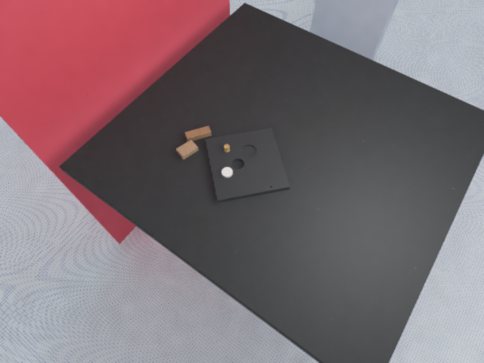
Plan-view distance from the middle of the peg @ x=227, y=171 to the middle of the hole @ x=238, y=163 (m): 0.04 metres
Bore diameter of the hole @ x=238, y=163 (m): 0.04 metres
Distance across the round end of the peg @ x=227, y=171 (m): 0.03 metres
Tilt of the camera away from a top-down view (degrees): 29°
